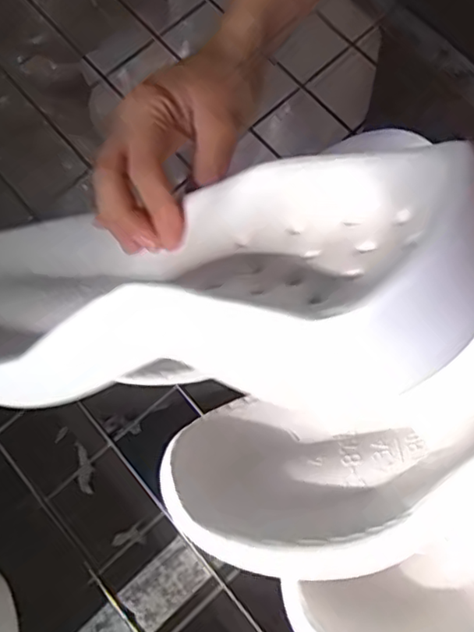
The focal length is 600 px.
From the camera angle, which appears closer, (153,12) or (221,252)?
(221,252)

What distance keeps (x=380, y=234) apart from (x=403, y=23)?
0.412 metres

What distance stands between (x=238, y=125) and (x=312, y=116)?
9.55 inches

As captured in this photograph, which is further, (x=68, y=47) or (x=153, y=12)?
(x=68, y=47)

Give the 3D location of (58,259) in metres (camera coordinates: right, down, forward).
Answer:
(-0.101, -0.035, 0.360)

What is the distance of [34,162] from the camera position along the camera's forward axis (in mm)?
720

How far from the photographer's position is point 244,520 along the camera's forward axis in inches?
12.09

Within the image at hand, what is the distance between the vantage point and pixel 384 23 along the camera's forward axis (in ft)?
1.760

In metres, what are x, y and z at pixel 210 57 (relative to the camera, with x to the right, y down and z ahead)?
(-0.013, -0.145, 0.327)

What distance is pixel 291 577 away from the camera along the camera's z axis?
30.3 centimetres

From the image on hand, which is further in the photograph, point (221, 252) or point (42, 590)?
point (42, 590)

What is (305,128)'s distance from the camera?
1.795 feet

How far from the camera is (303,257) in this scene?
24.1 centimetres

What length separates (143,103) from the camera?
309 mm

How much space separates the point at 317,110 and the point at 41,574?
45.6cm

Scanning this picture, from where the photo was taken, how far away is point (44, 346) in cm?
26.8

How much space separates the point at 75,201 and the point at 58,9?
0.276 meters

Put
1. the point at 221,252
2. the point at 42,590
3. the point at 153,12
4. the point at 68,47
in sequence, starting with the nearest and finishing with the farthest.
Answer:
1. the point at 221,252
2. the point at 42,590
3. the point at 153,12
4. the point at 68,47

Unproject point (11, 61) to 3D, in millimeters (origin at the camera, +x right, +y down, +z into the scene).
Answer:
(-281, -325, 767)

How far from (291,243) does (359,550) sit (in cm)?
14.7

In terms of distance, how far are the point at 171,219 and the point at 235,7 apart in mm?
131

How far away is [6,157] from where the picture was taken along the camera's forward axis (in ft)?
2.276

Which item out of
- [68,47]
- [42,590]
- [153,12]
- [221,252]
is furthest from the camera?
[68,47]
